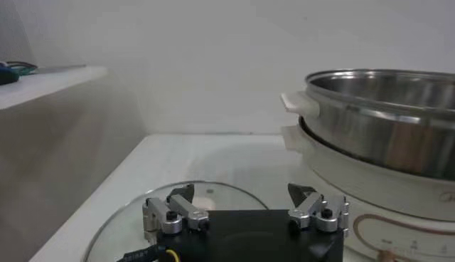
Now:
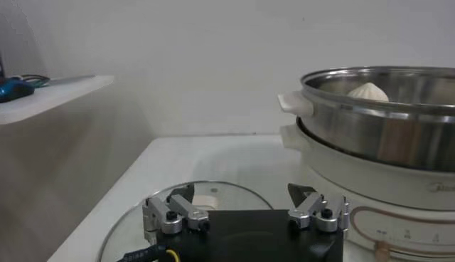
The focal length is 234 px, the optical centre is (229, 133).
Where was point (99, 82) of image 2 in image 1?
[92, 73]
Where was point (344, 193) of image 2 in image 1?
[347, 196]
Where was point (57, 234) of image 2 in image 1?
[41, 231]
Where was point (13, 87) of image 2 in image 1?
out of view
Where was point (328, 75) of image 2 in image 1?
[333, 75]
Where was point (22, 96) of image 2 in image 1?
[5, 83]
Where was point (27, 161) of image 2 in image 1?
[11, 154]
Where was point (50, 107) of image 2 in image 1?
[36, 96]
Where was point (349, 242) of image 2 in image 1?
[351, 251]
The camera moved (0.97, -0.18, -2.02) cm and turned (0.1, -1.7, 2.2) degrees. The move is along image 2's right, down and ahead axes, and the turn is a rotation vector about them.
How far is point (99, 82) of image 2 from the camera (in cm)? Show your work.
In image 1: (92, 73)
Lens distortion: small
Corrected for the turn = (92, 73) rotated by (-0.1, 1.7, -2.2) degrees = (99, 80)
Shift in y = 80 - 82 = -2 px, too small to triangulate
Depth: about 54.5 cm
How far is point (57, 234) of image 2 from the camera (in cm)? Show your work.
In image 1: (41, 231)
Lens distortion: small
Corrected for the turn = (41, 231) rotated by (-0.1, 1.7, -2.2) degrees = (56, 236)
Shift in y = 236 - 234 = 2 px, too small to triangulate
Depth: about 95.8 cm
